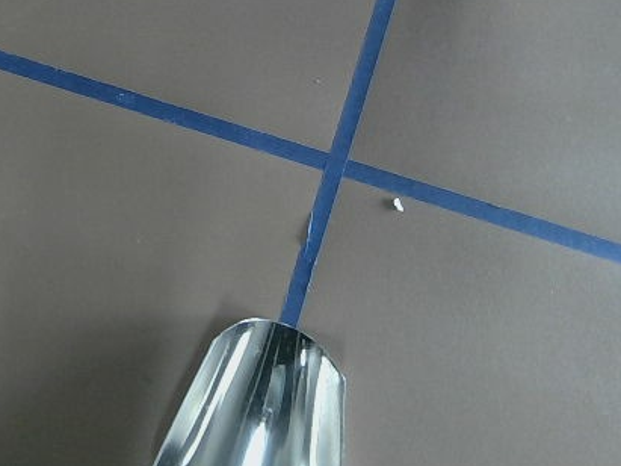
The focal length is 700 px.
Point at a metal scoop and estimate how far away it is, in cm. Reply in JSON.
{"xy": [256, 431], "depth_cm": 34.5}
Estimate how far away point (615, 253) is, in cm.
37.9
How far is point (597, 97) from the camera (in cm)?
38.7
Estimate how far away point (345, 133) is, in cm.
38.2
